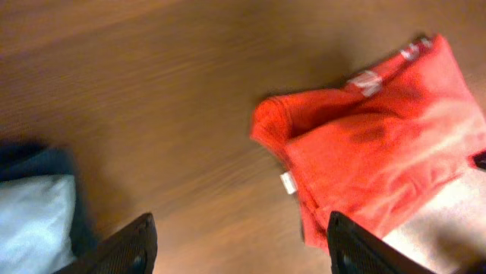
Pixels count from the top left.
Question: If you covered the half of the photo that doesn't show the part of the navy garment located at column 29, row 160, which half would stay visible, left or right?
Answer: left

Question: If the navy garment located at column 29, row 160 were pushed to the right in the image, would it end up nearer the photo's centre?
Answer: yes

